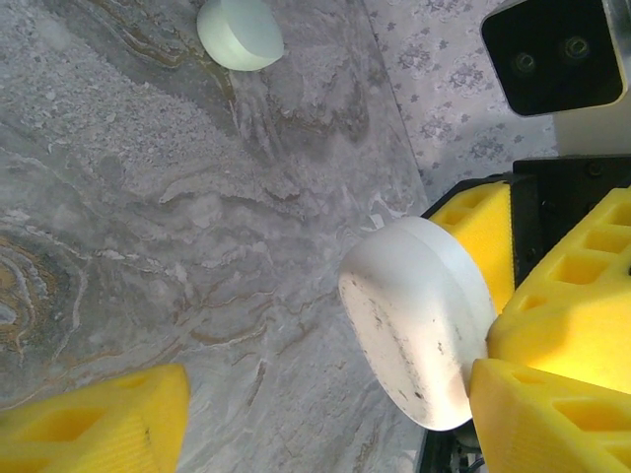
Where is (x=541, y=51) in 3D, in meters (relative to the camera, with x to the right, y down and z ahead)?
(0.076, -0.063, 0.131)

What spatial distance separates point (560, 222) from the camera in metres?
0.152

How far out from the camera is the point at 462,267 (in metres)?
0.092

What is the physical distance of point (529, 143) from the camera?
1.907 feet

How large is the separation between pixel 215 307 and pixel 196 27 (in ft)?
0.524

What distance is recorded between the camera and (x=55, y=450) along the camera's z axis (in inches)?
2.25

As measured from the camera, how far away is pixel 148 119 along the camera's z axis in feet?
0.582

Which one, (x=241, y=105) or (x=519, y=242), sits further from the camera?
(x=241, y=105)

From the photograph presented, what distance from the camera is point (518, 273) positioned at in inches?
6.10

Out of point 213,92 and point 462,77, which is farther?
point 462,77

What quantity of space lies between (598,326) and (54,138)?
0.177 metres

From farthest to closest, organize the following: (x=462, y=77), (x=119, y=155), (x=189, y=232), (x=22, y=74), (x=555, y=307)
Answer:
(x=462, y=77) → (x=189, y=232) → (x=119, y=155) → (x=22, y=74) → (x=555, y=307)

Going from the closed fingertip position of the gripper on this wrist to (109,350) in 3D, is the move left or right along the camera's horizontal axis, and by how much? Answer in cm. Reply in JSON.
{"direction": "left", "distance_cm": 7.8}

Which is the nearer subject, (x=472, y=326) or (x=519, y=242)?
(x=472, y=326)

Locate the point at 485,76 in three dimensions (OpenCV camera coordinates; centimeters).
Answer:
(24.8, -24.1, 57.6)

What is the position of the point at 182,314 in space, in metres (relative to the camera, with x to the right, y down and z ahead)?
(-0.061, 0.034, 0.170)

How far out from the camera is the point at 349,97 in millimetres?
409

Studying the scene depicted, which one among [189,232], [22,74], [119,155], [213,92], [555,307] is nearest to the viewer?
[555,307]

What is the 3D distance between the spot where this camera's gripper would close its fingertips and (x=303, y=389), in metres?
0.151

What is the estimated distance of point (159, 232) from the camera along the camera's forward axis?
169 millimetres

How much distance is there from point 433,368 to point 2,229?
0.438ft

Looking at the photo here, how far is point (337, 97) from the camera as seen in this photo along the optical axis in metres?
0.381

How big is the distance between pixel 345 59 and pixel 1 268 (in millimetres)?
388

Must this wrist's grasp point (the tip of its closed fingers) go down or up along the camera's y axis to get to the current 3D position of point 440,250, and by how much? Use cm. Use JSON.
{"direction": "up", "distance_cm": 3.2}

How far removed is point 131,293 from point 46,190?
4.7cm

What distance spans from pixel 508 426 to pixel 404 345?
2.7cm

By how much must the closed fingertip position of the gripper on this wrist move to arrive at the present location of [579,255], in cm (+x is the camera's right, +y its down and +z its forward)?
(6.5, -3.0, 0.6)
